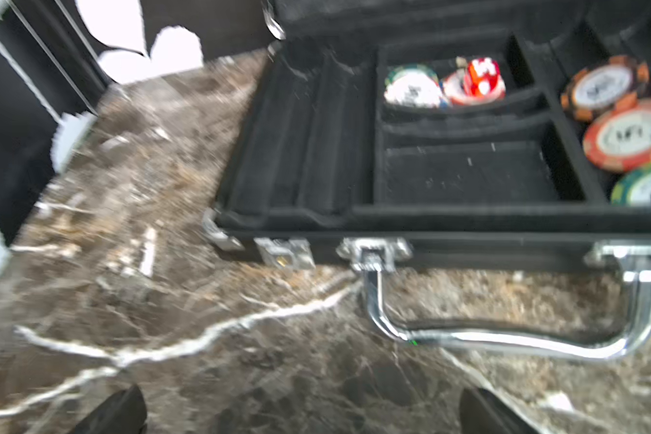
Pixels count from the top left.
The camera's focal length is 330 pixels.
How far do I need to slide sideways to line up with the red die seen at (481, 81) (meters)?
right: 0.12
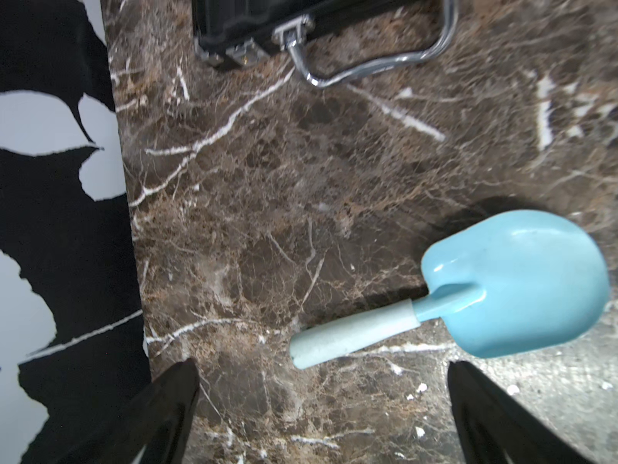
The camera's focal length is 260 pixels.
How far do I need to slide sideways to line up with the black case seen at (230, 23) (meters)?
left: 0.07
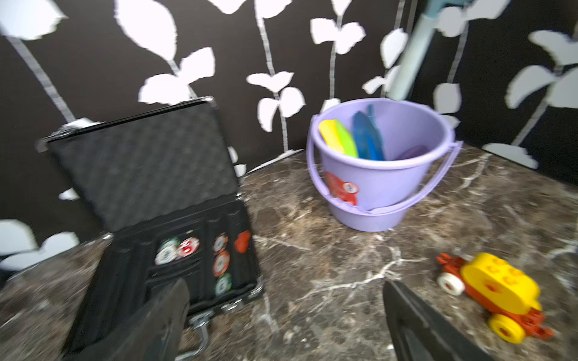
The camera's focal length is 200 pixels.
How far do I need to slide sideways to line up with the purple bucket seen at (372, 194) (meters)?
right: 0.14
